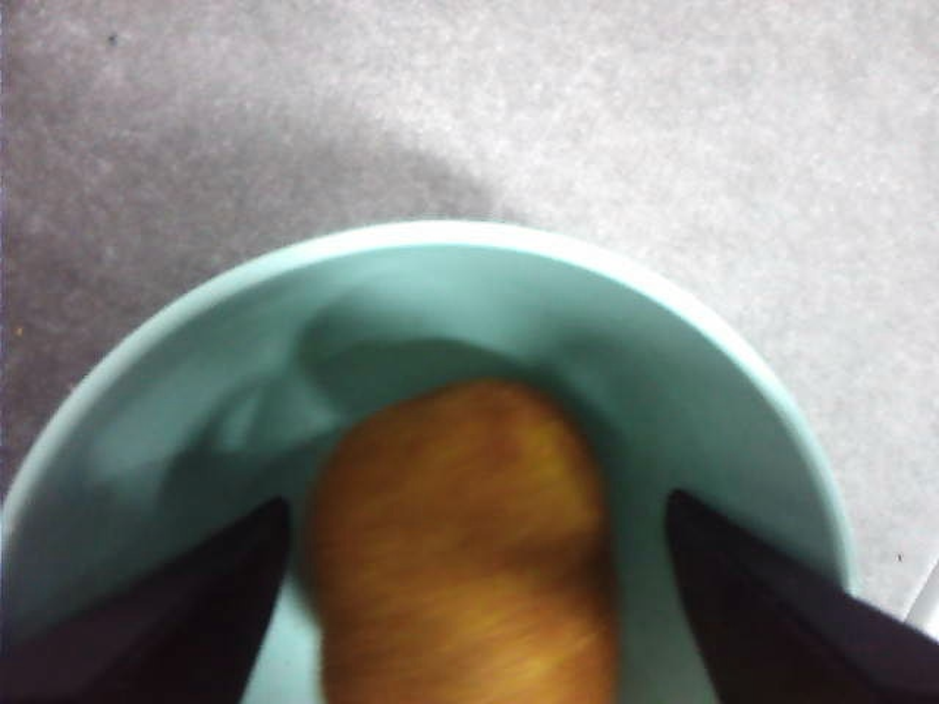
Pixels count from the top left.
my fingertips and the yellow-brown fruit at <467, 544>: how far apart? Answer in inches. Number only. 0.8
